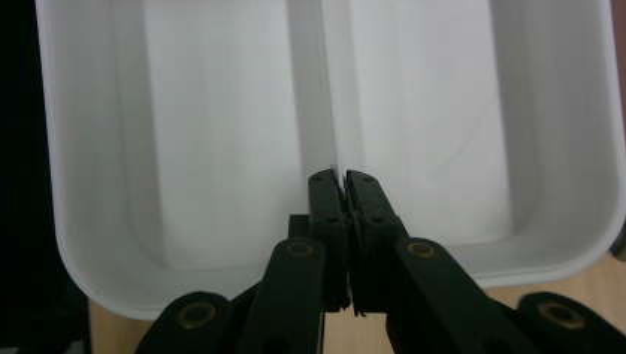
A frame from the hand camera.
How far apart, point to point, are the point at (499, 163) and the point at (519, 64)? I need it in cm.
6.3
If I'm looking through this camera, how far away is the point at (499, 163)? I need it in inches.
8.2
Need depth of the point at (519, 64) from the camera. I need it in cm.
20.3
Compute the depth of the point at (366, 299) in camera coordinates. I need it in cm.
8.3
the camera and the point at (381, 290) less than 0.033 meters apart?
nope
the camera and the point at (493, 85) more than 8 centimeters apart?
yep
